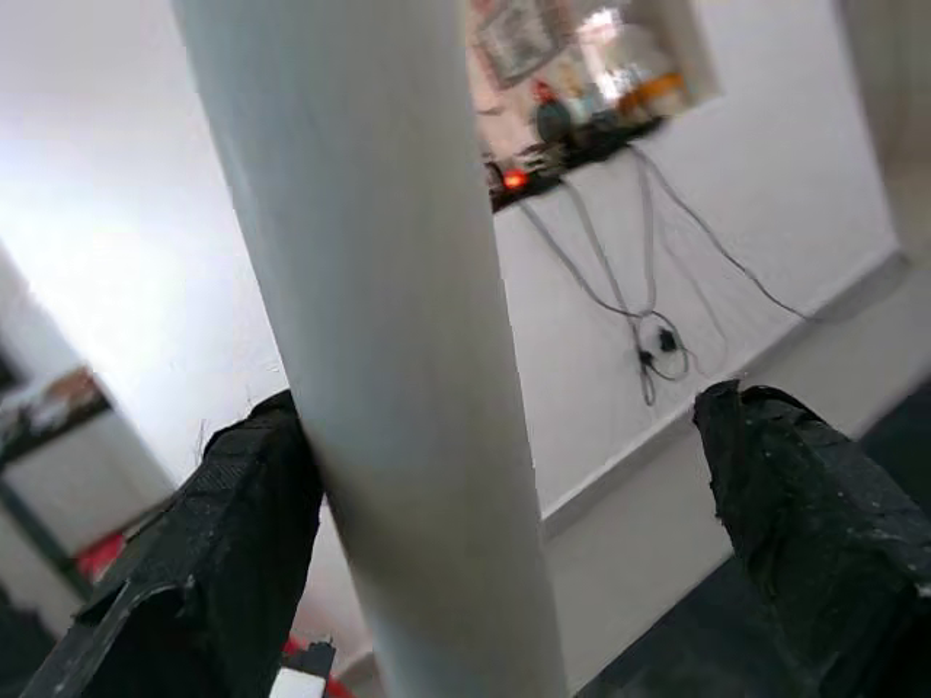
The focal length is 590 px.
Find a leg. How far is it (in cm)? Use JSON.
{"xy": [378, 365], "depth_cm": 7.4}
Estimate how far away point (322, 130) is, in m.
0.064
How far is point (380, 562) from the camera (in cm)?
8.6
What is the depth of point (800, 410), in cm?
8.5
